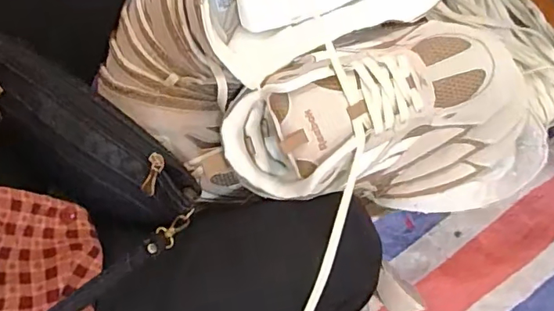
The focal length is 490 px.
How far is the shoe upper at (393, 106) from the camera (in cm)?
41.5
